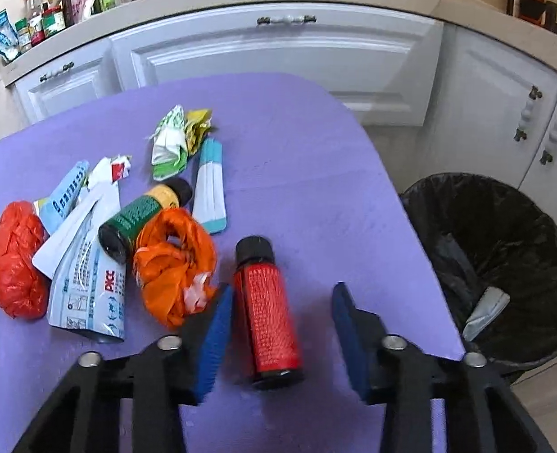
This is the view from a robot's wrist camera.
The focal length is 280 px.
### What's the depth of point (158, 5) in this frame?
0.410 m or so.

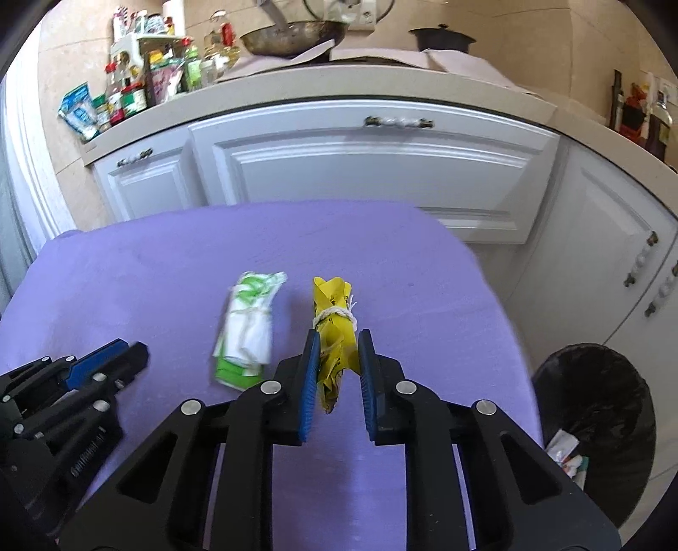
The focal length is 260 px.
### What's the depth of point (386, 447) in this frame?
0.111 m or so.

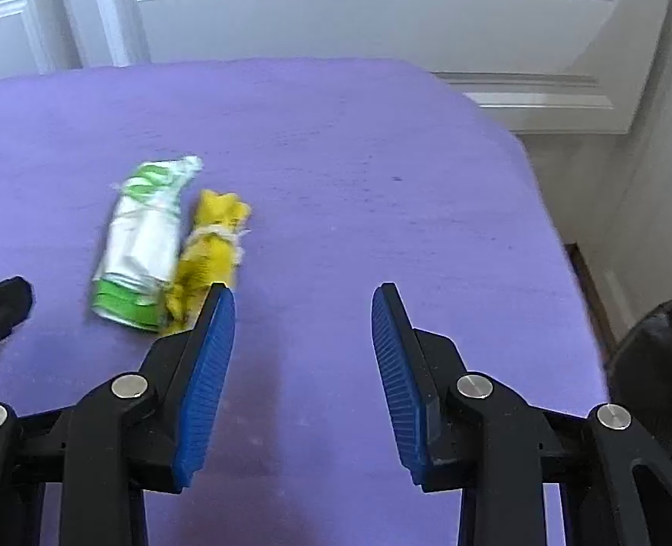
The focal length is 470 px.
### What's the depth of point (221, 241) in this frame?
0.184 m or so.

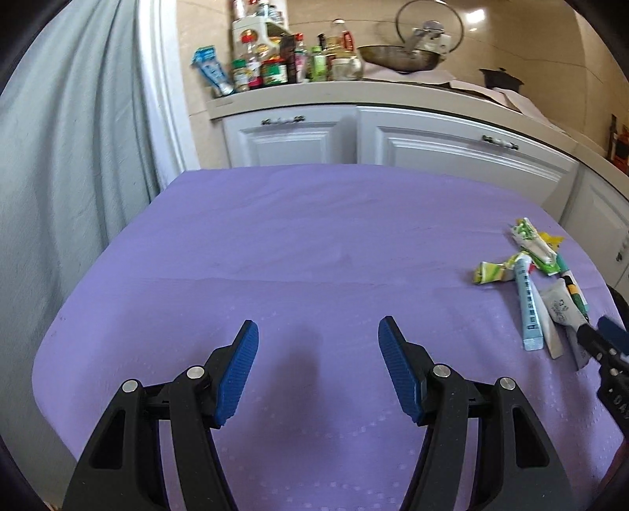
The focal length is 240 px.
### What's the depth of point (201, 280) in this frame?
0.218 m or so.

